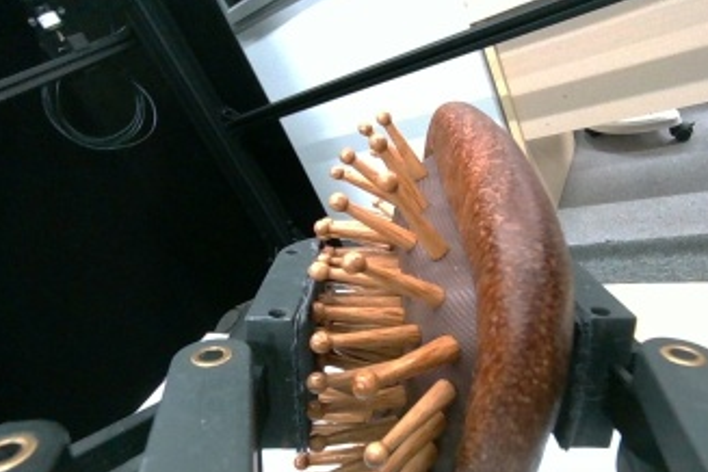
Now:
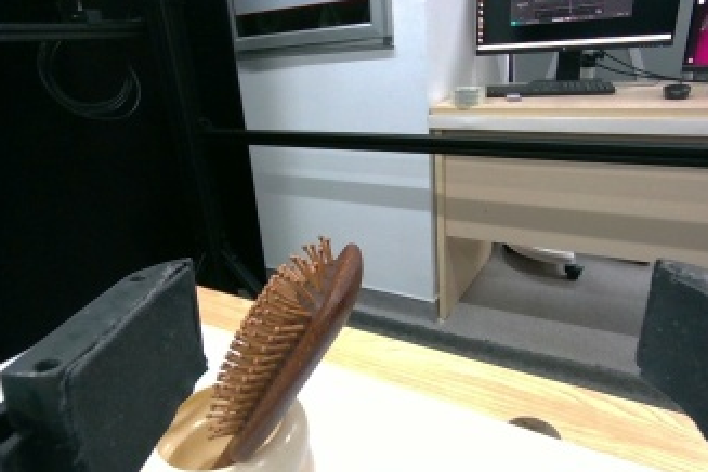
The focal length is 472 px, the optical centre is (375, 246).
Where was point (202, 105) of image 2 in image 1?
[219, 94]
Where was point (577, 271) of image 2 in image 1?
[687, 129]
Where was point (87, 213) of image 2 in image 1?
[152, 245]
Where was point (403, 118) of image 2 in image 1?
[436, 23]
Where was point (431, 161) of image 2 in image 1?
[484, 61]
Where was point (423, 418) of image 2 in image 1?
hidden
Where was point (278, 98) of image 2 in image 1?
[292, 58]
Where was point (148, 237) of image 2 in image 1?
[218, 248]
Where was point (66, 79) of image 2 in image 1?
[79, 118]
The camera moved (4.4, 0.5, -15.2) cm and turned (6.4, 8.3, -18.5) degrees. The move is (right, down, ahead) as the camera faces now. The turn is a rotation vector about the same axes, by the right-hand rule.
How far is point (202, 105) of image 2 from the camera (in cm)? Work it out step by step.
Same point in image 1: (219, 94)
Lens distortion: small
With the camera's turn undone = (219, 94) rotated by (-6.4, -8.3, 18.5) degrees = (198, 91)
Parallax in y = 91 - 105 = -14 px
Pixels from centre = 91 - 246 = -155 px
Depth = (focal length · move down - pixels from centre · move ahead) / parallax = (472 · 0.5 - (-155) · (-15.2)) / (-14) = (236 - 2356) / (-14) = -2120 / (-14) = 151.4 cm
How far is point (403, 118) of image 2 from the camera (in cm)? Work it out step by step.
Same point in image 1: (436, 23)
Lens distortion: small
With the camera's turn undone = (436, 23) rotated by (-6.4, -8.3, 18.5) degrees = (423, 105)
Parallax in x = 423 - 403 = 20 px
Pixels from centre = 423 - 375 = 48 px
Depth = (focal length · move right - pixels from centre · move ahead) / parallax = (472 · 4.4 - 48 · (-15.2)) / 20 = (2076.8 - (-729.6)) / 20 = 2806.4 / 20 = 140.3 cm
